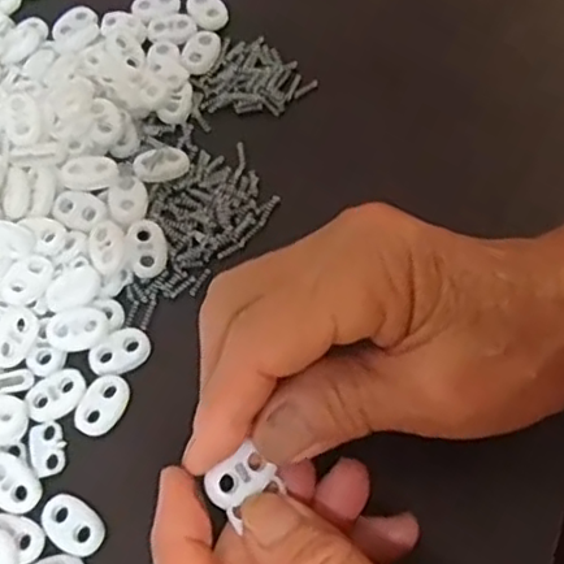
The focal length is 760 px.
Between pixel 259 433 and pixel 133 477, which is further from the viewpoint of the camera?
pixel 133 477

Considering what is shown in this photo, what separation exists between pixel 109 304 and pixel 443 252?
0.462 feet

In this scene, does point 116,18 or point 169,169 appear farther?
point 116,18

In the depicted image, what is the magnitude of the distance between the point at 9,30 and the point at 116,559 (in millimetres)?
228

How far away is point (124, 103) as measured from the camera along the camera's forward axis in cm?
31.2

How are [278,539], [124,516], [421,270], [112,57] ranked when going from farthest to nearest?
[112,57] → [124,516] → [278,539] → [421,270]

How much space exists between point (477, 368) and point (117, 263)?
145 millimetres

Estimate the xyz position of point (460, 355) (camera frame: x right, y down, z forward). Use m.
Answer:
(0.044, 0.018, 0.191)

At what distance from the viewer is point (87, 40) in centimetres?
33.1

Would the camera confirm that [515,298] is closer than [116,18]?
Yes

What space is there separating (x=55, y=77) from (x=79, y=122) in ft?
0.116

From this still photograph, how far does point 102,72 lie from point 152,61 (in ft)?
0.075

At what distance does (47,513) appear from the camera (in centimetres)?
25.6

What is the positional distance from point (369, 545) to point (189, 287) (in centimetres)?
11.2

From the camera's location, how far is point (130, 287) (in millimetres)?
289

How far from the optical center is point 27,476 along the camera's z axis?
0.856ft

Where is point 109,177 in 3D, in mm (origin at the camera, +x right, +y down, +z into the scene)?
(-67, -41, 294)

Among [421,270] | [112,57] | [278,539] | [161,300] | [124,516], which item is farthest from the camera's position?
[112,57]

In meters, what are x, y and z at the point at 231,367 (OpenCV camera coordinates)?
(-0.013, 0.023, 0.206)

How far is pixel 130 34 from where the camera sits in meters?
0.332

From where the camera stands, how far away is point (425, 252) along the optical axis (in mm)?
191

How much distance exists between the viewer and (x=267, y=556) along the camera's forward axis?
208mm

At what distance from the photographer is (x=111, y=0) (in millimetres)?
459
